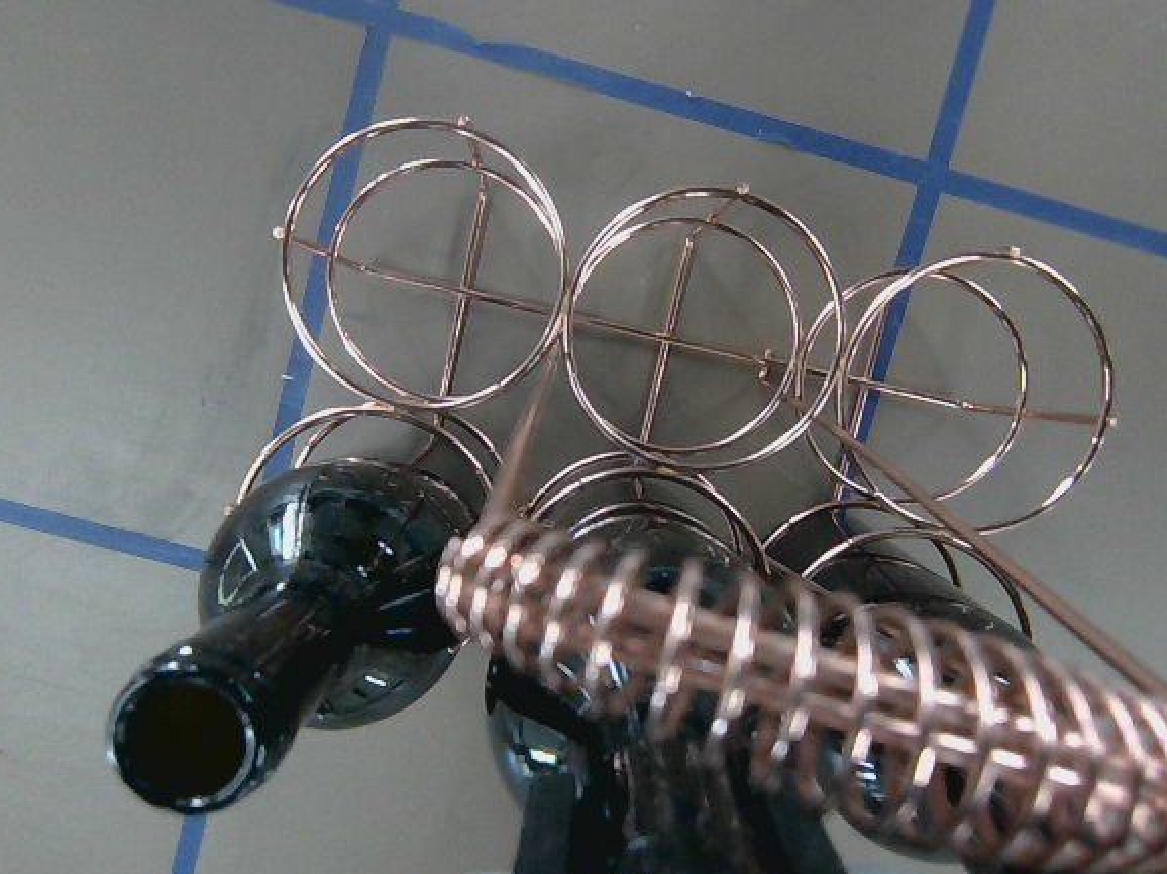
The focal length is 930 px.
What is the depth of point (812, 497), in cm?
40.5
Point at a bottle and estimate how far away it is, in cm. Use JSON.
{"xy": [322, 630], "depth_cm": 18.7}
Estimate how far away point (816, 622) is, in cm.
9.0
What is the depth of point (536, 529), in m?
0.088
